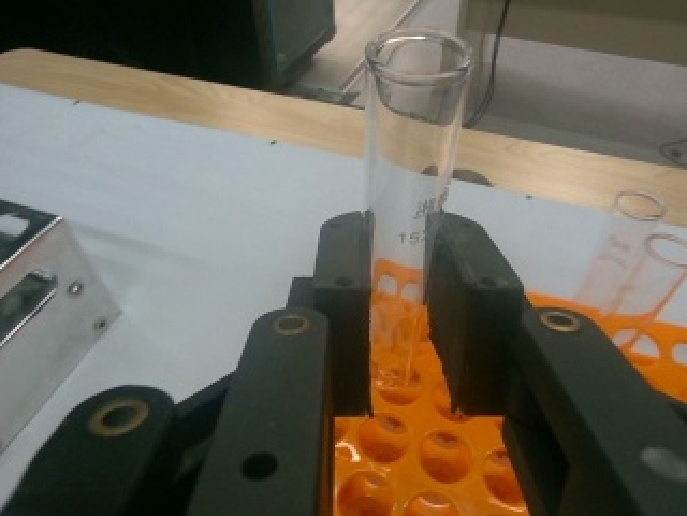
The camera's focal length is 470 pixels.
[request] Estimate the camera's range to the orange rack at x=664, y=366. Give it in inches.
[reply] It's roughly 7.1 inches from the lens.
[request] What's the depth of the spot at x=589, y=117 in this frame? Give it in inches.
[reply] 62.7 inches, roughly.
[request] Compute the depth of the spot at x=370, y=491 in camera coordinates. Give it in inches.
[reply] About 6.1 inches from the camera.
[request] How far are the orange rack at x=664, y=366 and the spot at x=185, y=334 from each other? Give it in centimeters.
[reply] Close to 22.9 centimeters.
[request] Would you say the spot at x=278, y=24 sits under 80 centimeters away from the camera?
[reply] no
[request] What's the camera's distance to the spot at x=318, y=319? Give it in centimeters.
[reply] 7.5 centimeters or so.
